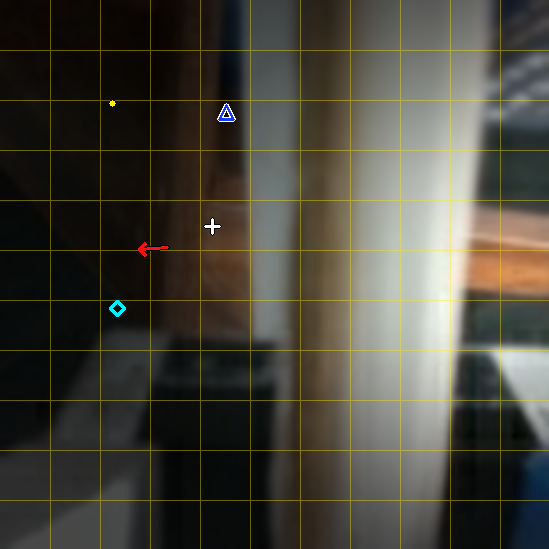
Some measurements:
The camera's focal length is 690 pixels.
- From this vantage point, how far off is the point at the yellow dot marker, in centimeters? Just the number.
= 37.7
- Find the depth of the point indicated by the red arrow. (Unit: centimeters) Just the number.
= 34.5
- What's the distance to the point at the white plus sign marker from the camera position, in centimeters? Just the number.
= 30.9
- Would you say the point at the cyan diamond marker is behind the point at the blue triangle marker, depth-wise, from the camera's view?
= Yes
